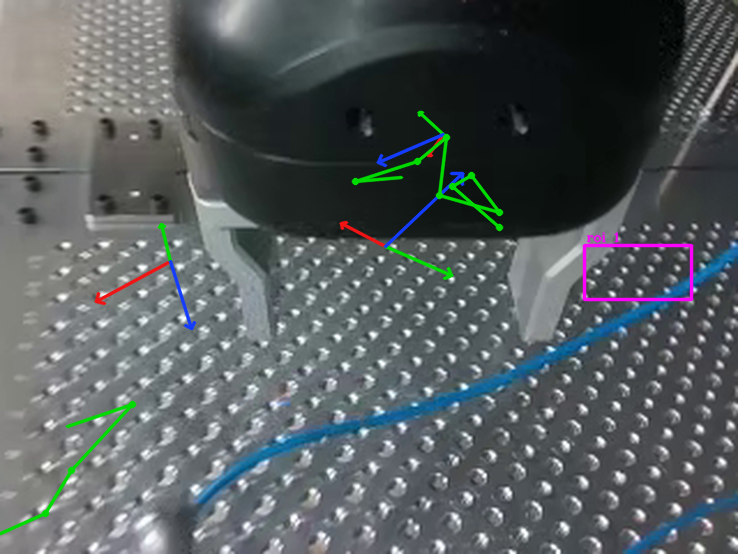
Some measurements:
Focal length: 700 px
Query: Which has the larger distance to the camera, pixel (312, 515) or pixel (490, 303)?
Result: pixel (490, 303)
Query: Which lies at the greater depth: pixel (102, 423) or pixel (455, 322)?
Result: pixel (455, 322)
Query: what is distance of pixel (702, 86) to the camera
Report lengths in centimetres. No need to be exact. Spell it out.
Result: sixty-eight centimetres
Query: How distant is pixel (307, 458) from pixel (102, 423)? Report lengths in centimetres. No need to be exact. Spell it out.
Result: ten centimetres
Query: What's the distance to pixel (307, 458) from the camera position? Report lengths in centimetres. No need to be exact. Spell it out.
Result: thirty-two centimetres
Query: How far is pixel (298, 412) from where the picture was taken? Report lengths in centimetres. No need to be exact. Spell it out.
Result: thirty-four centimetres
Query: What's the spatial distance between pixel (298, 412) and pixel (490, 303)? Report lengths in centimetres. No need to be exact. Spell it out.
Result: fourteen centimetres
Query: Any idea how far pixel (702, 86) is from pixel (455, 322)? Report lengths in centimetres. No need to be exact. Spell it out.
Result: forty-four centimetres
